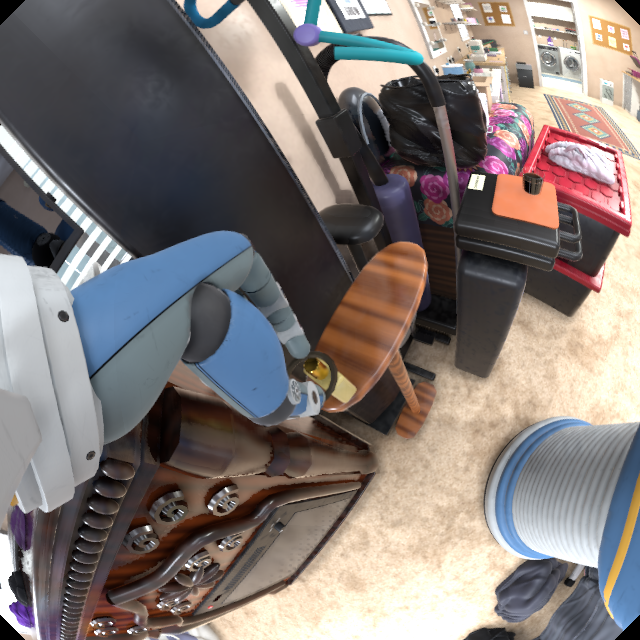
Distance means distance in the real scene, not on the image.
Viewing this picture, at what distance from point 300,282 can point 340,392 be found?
0.210 metres

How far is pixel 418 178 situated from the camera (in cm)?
77.7

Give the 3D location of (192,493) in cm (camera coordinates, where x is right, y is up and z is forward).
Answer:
(-18.3, -24.9, 28.8)

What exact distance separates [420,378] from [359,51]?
1.241 m

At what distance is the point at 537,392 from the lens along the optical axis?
2.865ft

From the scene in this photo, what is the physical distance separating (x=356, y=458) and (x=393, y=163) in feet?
3.512

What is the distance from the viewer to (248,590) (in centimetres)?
50.5

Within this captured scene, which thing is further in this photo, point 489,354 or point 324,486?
point 489,354

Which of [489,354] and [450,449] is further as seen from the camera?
[450,449]

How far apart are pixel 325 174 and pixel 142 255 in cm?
75.7

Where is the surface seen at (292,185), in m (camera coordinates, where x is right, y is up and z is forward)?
(-0.043, 0.211, 0.373)

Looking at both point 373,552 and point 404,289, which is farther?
point 373,552

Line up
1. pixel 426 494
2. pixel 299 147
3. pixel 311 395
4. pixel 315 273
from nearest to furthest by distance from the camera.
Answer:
pixel 311 395, pixel 315 273, pixel 299 147, pixel 426 494

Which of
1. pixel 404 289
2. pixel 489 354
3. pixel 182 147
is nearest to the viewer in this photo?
pixel 182 147

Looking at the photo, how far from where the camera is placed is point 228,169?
286mm

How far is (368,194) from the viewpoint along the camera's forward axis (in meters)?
0.622

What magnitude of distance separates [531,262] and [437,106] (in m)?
0.422

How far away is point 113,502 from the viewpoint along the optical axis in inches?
6.49

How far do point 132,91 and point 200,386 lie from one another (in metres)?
0.454

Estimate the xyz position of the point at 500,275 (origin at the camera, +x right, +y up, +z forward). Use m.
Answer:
(0.428, 0.106, 0.514)

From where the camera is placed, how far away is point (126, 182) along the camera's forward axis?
0.216 m

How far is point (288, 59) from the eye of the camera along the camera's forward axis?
34.2cm

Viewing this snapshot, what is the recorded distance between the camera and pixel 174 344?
0.287ft
